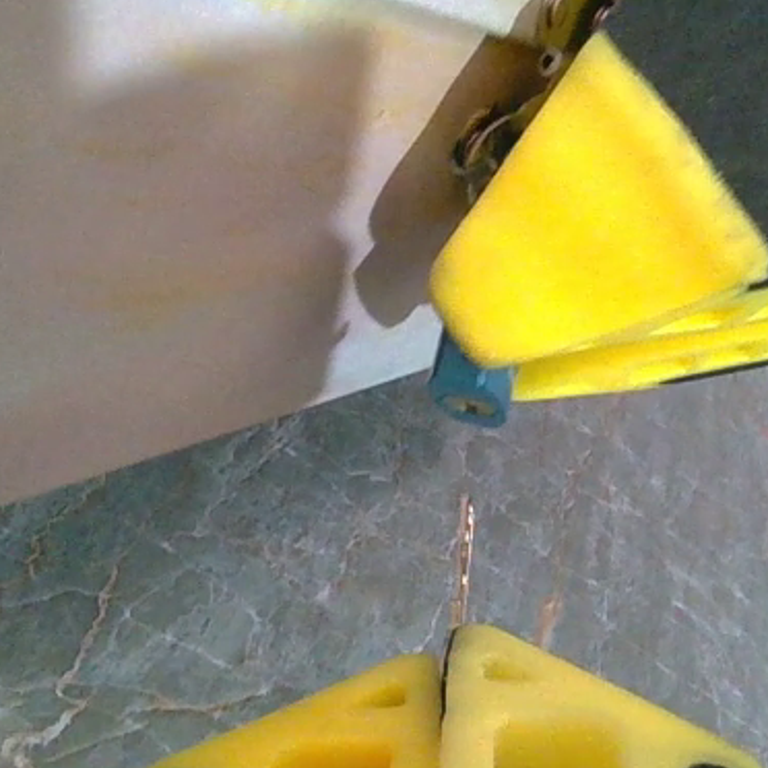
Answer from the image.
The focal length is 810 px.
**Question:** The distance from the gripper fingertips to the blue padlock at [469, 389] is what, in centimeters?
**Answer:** 3.6cm

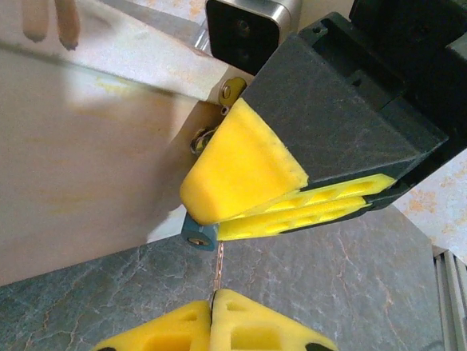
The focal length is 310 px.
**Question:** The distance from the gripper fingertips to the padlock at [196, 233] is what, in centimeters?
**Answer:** 2.6cm

